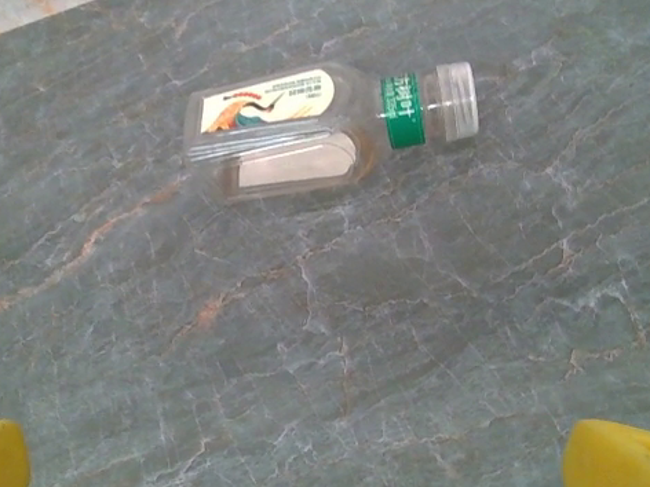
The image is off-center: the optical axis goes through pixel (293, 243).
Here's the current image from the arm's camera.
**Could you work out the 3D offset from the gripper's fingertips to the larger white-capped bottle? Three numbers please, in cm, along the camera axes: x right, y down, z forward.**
0.6, -9.5, 19.0

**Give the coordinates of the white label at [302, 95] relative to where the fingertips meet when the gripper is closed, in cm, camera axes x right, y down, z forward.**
0.4, -11.5, 19.7

